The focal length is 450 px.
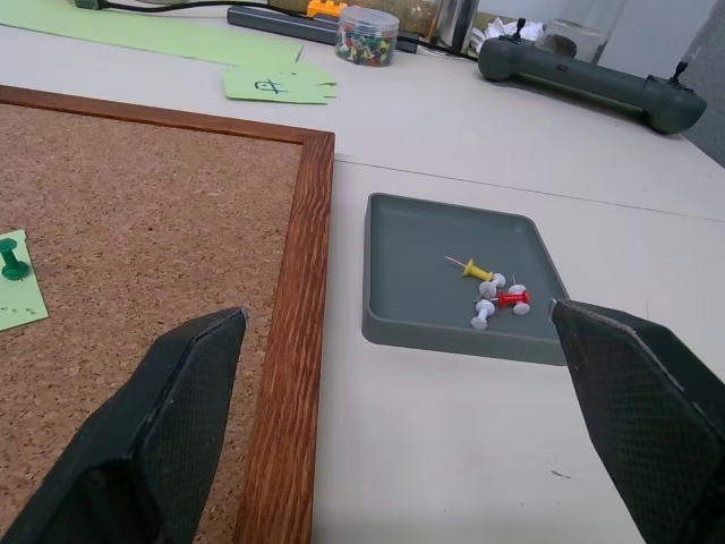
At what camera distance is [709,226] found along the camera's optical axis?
0.315 m

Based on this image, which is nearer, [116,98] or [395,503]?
[395,503]

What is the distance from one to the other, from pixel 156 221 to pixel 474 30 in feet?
1.649

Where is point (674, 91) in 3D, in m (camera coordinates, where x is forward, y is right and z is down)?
(0.437, 0.315, -0.182)

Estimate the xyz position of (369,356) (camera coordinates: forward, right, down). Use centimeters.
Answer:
(16.9, 0.5, 3.1)

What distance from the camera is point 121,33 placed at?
39.1cm

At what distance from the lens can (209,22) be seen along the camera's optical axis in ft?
1.535

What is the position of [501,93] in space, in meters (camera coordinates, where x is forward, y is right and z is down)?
(0.461, 0.150, -0.188)

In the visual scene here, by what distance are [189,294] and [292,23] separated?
41.3 cm

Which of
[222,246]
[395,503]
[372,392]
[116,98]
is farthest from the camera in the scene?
[116,98]

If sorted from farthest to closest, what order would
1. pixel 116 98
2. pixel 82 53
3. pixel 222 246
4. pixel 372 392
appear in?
pixel 82 53, pixel 116 98, pixel 222 246, pixel 372 392

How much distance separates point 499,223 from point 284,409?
170mm

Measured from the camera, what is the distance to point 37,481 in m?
0.106

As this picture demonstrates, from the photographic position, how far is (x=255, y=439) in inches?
4.74

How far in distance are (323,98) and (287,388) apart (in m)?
0.286

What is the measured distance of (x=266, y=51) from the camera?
16.76 inches

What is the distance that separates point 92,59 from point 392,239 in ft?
0.950

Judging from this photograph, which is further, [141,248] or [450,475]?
[141,248]

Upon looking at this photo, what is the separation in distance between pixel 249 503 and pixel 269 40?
0.458 meters

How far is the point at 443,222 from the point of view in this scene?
0.242 m

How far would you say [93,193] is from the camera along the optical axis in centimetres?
19.3

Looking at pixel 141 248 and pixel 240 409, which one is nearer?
pixel 240 409

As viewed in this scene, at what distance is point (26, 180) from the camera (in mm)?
192
